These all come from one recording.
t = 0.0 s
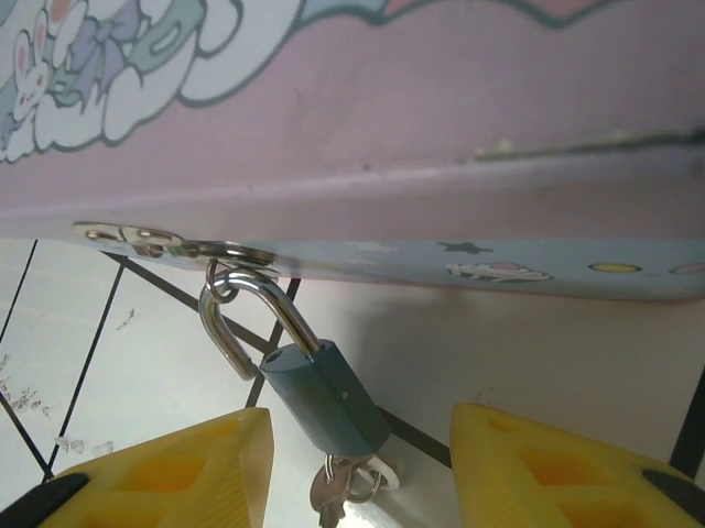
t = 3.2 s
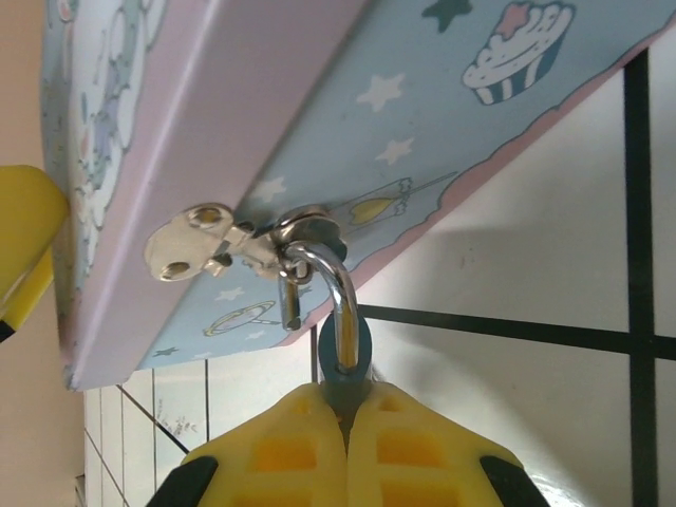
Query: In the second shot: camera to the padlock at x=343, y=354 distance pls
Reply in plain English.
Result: 3.3 inches from the camera.
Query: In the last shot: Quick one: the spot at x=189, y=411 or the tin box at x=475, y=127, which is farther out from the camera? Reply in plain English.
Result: That would be the spot at x=189, y=411.
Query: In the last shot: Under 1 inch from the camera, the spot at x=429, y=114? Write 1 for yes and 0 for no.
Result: 0
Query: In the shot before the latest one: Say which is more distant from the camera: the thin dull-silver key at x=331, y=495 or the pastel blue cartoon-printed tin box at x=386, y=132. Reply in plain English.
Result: The thin dull-silver key is further away.
